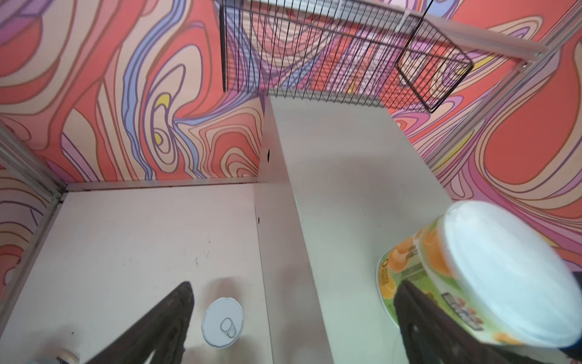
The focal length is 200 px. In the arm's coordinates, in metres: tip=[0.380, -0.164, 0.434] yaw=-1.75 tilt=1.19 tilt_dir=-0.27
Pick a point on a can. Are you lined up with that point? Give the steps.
Can: at (223, 322)
Spot straight below the gripper: (244, 352)
Offset right in the picture ≈ -0.047 m
Offset up in the picture ≈ 0.038 m
Picture right, in the arm's axes = (cos(yaw), sin(yaw)) = (cos(-1.75), sin(-1.75)) = (-0.178, -0.984)
Picture up, in the arm's axes = (-sin(yaw), cos(yaw)) = (0.984, -0.178)
Move = offset right · picture right + offset up · picture up = -0.047 · (-0.178, -0.984) + 0.038 · (0.984, -0.178) = (0.046, 0.039) m
Target = tip + move = (0.380, -0.164) + (0.046, 0.039) = (0.426, -0.125) m
Distance to move = √(0.046² + 0.039²) = 0.060 m
Lined up (within 0.02 m)? 0.060 ≥ 0.02, so no
